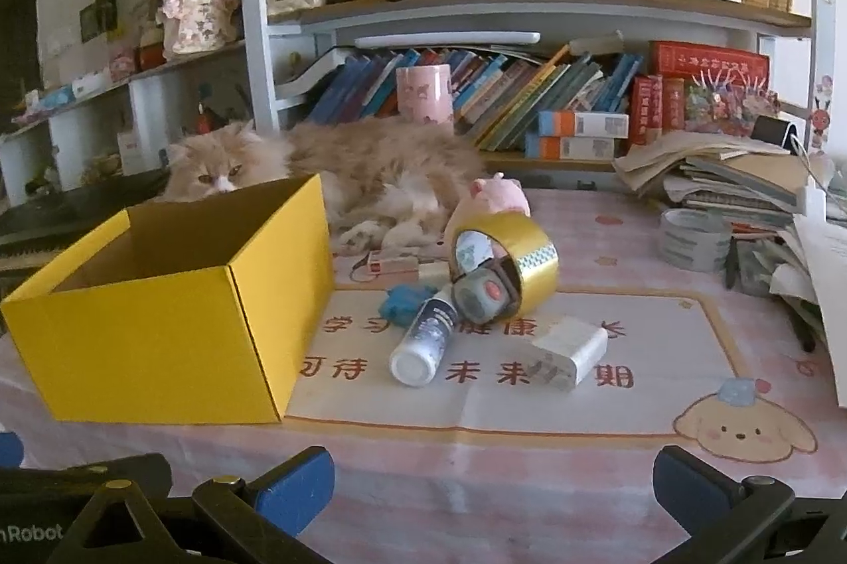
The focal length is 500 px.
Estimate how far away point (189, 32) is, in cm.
64.9
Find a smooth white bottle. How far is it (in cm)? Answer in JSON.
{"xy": [424, 343], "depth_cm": 33.9}
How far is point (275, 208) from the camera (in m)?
0.43
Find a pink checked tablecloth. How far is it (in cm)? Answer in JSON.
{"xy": [577, 489], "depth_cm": 26.6}
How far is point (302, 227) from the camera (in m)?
0.39
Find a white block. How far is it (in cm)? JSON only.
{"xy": [570, 353], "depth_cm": 33.1}
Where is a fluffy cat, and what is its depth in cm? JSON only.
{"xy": [378, 170], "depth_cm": 59.8}
